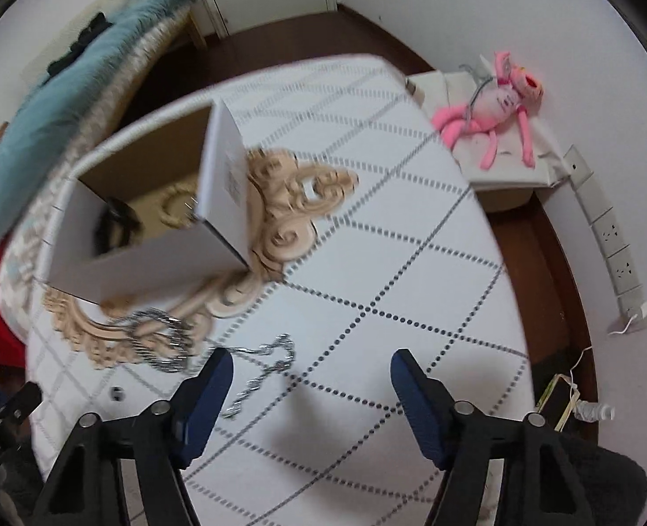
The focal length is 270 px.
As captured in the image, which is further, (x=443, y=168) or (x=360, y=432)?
(x=443, y=168)

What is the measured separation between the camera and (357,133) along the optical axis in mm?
231

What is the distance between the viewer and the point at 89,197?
0.20 meters

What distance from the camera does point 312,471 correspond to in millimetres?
135

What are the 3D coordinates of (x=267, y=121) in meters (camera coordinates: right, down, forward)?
(-0.056, -0.148, 0.252)

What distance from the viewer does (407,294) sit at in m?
0.17

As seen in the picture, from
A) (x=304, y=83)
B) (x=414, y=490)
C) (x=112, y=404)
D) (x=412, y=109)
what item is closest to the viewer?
(x=414, y=490)

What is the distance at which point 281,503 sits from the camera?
12.6 centimetres

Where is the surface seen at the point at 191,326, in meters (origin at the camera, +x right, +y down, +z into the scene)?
(-0.097, 0.046, 0.180)

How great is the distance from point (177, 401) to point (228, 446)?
0.360 feet

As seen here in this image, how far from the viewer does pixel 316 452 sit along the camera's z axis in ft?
0.46

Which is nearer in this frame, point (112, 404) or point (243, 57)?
point (112, 404)

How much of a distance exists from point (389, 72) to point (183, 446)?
0.38 m

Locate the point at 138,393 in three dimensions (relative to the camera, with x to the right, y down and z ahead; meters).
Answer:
(-0.149, 0.103, 0.162)

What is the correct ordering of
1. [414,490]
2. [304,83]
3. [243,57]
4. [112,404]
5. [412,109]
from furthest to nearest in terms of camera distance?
[243,57] > [304,83] > [412,109] > [112,404] > [414,490]

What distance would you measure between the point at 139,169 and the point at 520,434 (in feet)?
1.03

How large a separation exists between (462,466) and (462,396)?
0.378ft

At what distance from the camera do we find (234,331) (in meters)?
0.17

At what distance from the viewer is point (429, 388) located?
0.08m

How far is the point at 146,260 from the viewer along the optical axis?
14.8cm

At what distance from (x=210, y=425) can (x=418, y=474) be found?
0.449ft

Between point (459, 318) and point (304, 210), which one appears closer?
point (459, 318)
